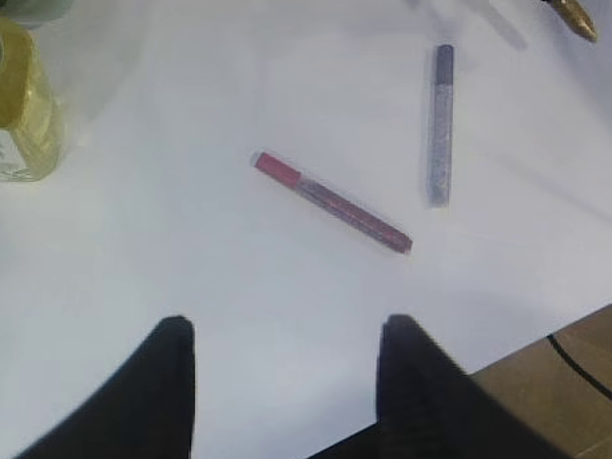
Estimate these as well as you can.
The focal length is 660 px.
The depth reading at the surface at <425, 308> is 19 inches.
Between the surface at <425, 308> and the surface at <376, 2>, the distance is 10 inches.
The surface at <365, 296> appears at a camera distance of 19 inches.
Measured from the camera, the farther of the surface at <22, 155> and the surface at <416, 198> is the surface at <416, 198>.
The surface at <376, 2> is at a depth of 21 inches.
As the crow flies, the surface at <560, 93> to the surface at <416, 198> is 6 inches.
